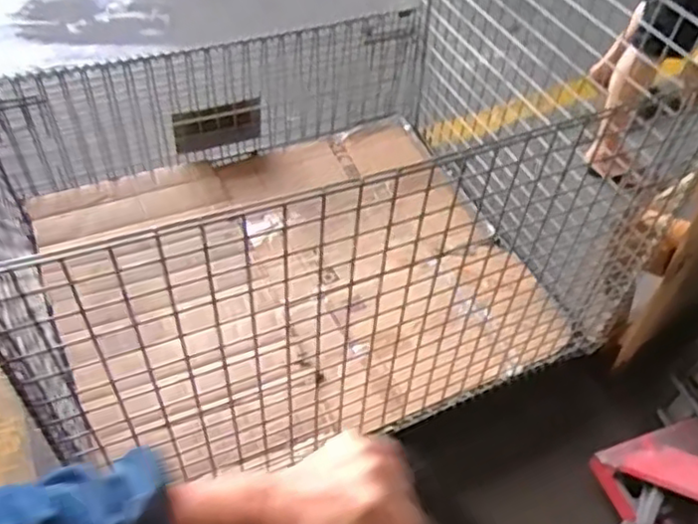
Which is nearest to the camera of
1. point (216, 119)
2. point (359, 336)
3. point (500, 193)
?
point (500, 193)

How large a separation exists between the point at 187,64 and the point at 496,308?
100.3 centimetres

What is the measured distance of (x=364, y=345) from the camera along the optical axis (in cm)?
110.9

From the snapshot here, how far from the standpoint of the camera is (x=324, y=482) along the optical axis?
0.414 m

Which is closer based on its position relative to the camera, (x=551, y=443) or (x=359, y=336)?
(x=359, y=336)

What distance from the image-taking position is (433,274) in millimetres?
1039

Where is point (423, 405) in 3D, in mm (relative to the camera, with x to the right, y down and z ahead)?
(161, 311, 1391)

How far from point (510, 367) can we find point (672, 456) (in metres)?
0.382

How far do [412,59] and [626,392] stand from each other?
3.727 ft

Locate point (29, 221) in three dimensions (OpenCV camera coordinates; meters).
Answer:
(-0.849, -0.100, 1.815)

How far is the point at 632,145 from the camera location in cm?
107.5

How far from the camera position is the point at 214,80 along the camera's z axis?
5.940 feet

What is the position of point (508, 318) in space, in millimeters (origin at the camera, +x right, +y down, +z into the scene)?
(316, 115, 1286)

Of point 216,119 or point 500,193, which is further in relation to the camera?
point 216,119

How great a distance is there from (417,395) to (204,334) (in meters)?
0.575

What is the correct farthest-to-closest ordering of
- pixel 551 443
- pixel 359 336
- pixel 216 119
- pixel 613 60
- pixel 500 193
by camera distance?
1. pixel 216 119
2. pixel 551 443
3. pixel 613 60
4. pixel 359 336
5. pixel 500 193

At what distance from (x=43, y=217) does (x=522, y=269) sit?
130.1cm

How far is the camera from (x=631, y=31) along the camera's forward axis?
1.388 m

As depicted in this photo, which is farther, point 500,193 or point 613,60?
point 613,60

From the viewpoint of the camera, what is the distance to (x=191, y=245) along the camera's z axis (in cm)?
80.6

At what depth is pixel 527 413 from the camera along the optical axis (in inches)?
66.86

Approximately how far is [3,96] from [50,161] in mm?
259

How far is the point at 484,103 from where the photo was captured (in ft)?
5.948
